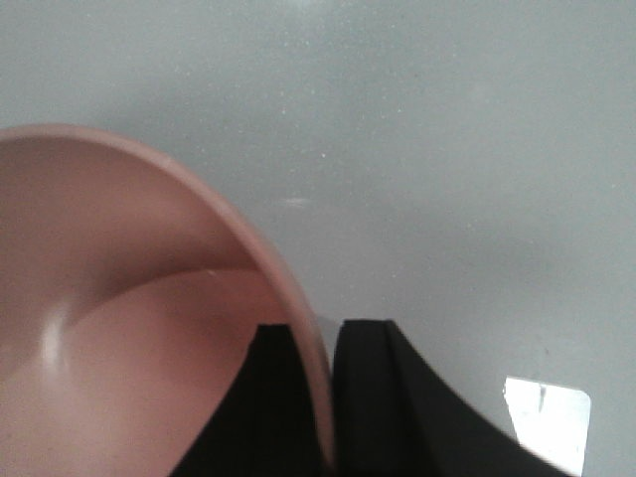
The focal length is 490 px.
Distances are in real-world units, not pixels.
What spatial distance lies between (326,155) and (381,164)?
2.2 centimetres

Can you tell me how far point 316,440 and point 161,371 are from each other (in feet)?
0.31

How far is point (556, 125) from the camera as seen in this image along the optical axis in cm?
18.1

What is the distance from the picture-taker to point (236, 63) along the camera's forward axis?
0.21m

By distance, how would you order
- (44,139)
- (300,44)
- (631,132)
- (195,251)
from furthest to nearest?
(300,44), (631,132), (195,251), (44,139)

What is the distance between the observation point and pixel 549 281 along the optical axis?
17.8 cm

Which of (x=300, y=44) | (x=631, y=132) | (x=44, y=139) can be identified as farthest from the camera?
(x=300, y=44)

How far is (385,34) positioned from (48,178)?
13.5cm

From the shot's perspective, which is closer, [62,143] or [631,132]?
[62,143]

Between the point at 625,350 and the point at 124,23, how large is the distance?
24.0 cm

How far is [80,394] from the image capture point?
15.6 cm

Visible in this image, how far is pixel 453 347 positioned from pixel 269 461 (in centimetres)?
12.6

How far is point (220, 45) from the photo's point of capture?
210 millimetres

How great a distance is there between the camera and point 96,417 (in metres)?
0.15

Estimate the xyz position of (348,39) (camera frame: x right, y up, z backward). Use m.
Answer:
(0.013, 0.076, -0.199)

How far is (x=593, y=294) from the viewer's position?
17.5cm

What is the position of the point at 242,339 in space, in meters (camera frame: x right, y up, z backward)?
(-0.023, -0.035, -0.155)

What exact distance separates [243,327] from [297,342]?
56 millimetres

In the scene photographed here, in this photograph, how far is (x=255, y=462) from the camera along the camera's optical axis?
0.07 m

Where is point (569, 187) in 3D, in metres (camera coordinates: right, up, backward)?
(0.092, 0.014, -0.179)

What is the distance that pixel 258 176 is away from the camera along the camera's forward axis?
0.666ft

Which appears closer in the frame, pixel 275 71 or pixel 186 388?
pixel 186 388
